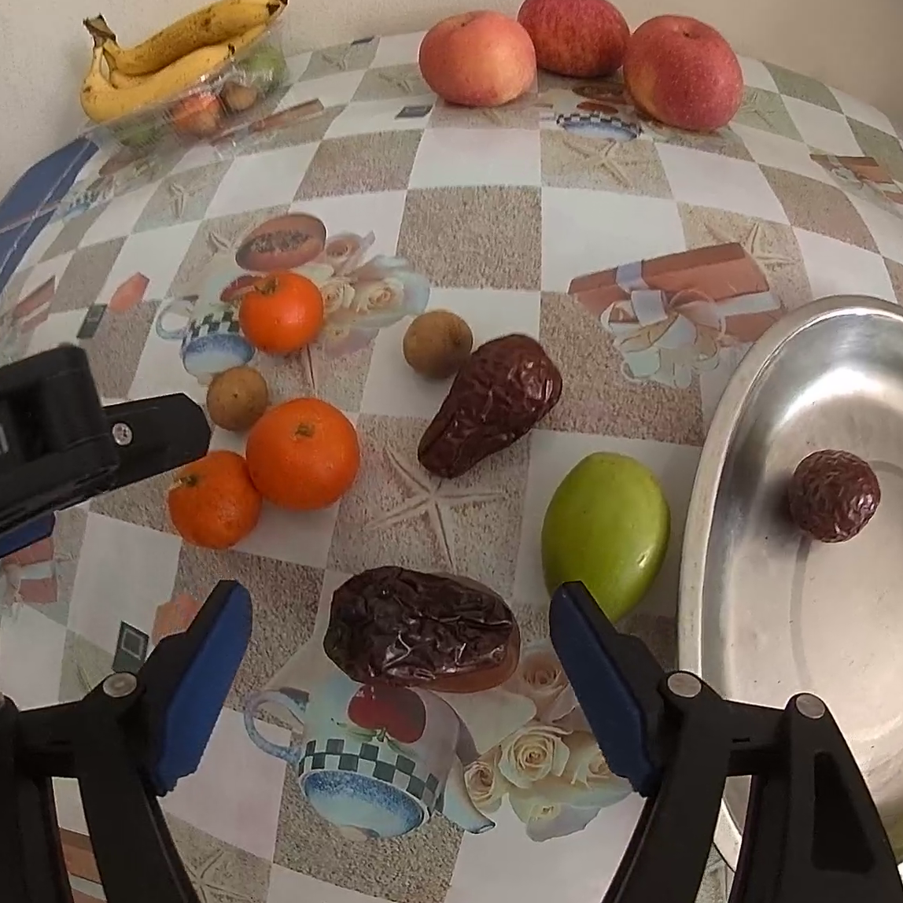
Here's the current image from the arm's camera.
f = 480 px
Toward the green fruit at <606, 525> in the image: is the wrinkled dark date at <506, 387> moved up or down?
down
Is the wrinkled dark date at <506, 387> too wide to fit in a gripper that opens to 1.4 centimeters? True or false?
true
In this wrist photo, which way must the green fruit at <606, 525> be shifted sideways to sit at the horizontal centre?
left
